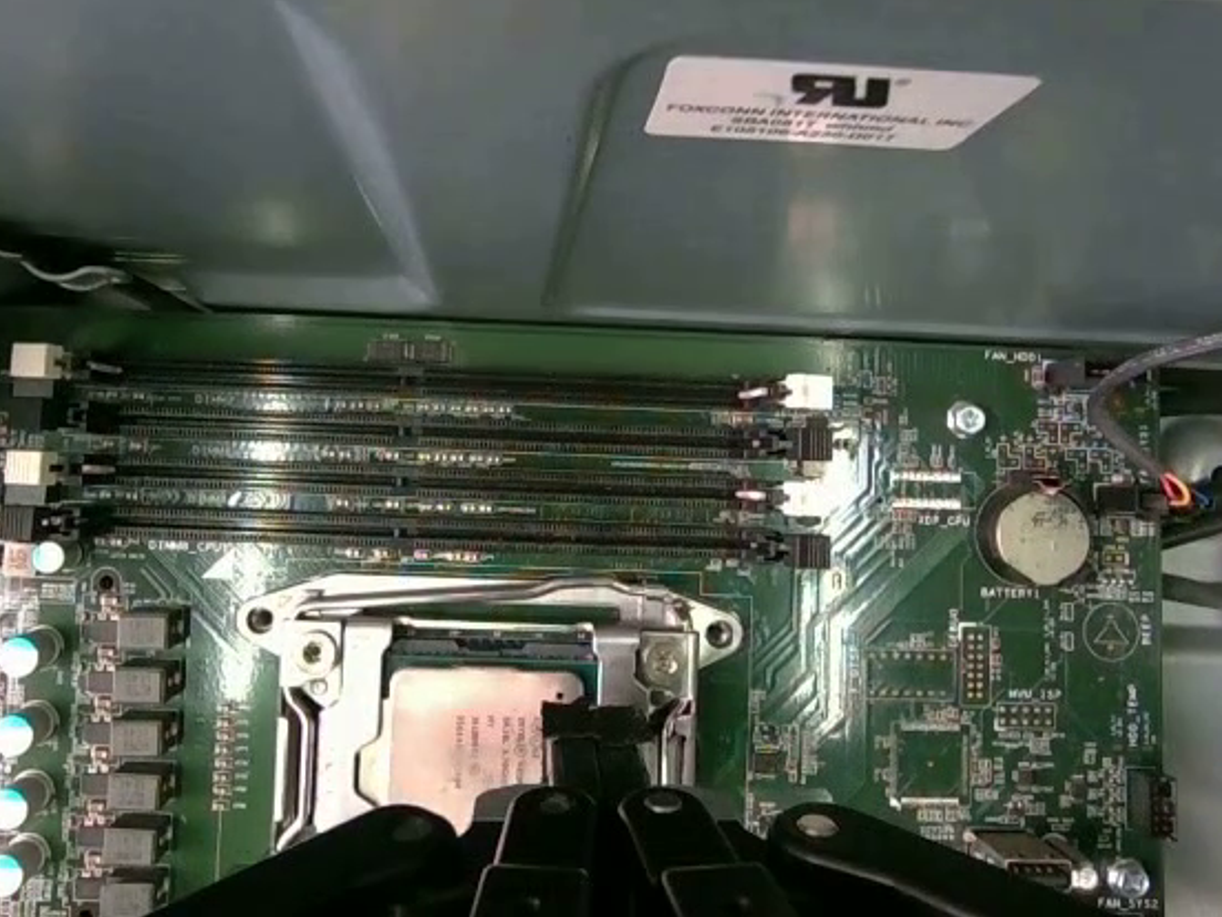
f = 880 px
Hey, how wide's the coin battery?
Around 23 mm
What's the distance to the coin battery from the camera position?
Around 179 mm
Give me the range from the camera to the cpu cover.
Around 174 mm
So how far is the cpu cover near column 496, row 627 from the coin battery near column 1046, row 530?
Around 115 mm
